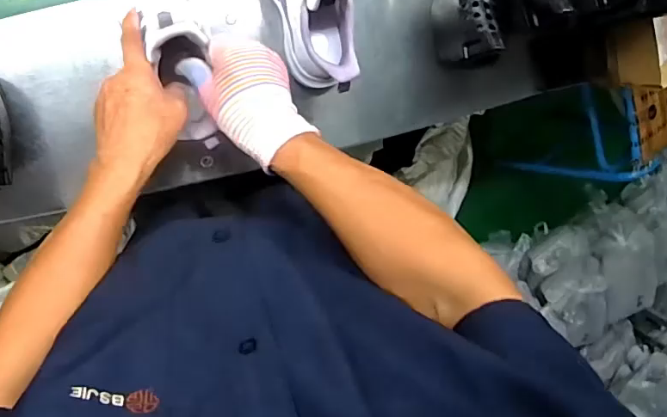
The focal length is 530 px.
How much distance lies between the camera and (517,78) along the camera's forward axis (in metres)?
0.729

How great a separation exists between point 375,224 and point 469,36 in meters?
0.279

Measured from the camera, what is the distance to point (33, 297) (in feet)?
1.112

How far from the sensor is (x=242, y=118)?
1.511ft

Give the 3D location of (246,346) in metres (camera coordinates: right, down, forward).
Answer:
(-0.047, 0.081, 0.302)

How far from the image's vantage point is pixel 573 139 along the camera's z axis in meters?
1.679

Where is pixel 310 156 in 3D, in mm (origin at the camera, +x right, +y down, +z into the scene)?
(-19, -43, 439)

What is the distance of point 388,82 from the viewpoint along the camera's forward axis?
65.3cm

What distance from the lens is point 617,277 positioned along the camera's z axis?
5.097 ft

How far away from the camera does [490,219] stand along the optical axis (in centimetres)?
179.2

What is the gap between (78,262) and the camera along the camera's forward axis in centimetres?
36.0

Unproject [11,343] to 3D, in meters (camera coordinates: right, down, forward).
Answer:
(-0.219, 0.108, 0.319)

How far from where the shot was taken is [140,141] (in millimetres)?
418

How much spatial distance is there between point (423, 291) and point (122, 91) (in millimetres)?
305
